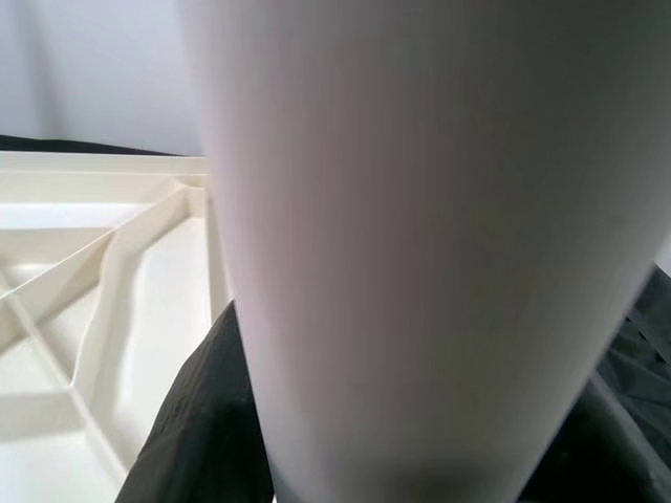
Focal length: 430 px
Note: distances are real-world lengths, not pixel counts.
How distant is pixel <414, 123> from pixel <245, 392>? The 3D distance between pixel <245, 392> and pixel <414, 123> comes to 45 mm.
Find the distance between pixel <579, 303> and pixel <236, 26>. From pixel <579, 303> to pixel <236, 26> it is 52 mm.
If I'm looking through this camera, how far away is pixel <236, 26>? By my estimate, pixel <236, 26> is 46 mm from the camera.
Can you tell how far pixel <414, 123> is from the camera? By my estimate, pixel <414, 123> is 42 mm from the camera.
